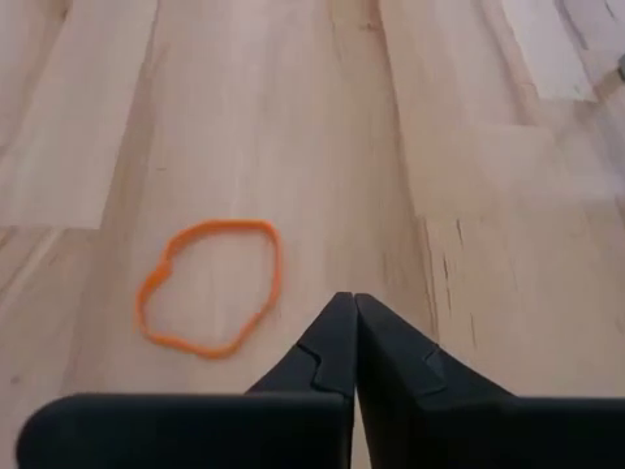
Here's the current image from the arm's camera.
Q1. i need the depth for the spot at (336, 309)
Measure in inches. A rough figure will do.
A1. 4 inches, roughly.

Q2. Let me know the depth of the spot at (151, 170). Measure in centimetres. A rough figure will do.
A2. The depth is 19 centimetres.

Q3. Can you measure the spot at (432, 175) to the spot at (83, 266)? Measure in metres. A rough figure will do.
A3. They're about 0.16 metres apart.

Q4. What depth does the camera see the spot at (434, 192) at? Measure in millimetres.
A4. It's roughly 208 millimetres from the lens.

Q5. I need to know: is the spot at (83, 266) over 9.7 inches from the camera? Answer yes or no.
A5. no

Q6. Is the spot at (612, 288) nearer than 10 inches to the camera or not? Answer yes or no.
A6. yes

